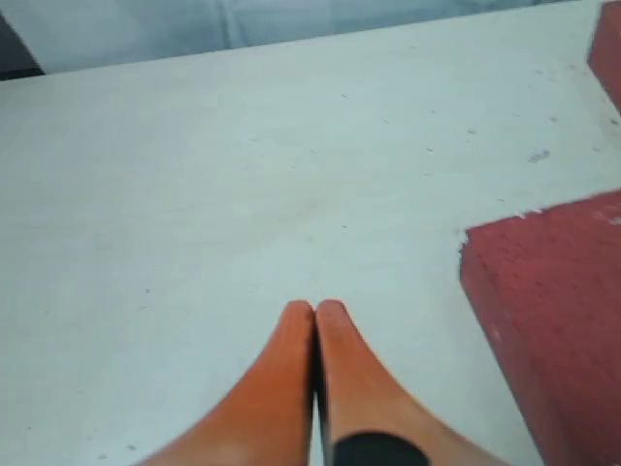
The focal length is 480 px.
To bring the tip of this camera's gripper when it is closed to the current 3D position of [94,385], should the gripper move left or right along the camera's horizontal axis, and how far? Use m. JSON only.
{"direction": "left", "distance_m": 0.125}

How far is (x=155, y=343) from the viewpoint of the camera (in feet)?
0.94

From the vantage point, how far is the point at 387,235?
0.31 m

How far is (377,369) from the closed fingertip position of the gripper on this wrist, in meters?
0.04

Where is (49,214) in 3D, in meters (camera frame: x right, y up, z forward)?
(-0.199, -0.002, 0.369)

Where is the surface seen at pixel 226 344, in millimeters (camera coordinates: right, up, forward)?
(-48, -78, 280)

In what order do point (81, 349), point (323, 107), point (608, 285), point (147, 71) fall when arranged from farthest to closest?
1. point (147, 71)
2. point (323, 107)
3. point (81, 349)
4. point (608, 285)

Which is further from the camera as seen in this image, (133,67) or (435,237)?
(133,67)

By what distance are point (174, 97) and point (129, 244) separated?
163mm

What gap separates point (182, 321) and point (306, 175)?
13.5cm

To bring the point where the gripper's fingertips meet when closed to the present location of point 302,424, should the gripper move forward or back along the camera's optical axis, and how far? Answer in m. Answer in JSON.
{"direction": "back", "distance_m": 0.052}

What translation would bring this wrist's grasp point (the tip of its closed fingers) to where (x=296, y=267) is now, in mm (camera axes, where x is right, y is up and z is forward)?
(-10, -4, 186)

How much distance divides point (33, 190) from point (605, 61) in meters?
0.45

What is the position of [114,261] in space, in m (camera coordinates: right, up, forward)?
(-0.134, -0.035, 0.331)

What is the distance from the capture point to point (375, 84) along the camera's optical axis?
1.341 feet

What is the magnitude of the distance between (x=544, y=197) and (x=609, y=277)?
0.10 metres

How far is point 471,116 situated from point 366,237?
0.14 meters

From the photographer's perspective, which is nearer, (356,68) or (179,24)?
(356,68)

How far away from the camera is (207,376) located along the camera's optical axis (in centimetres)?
27.0

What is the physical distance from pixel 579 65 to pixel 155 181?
348 mm

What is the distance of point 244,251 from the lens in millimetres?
320

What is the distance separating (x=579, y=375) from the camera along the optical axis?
0.648 ft

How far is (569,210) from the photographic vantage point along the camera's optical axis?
0.807 ft

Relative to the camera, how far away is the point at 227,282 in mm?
307

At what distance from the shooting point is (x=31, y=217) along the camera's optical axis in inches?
14.53

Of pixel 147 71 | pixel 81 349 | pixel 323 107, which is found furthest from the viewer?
pixel 147 71
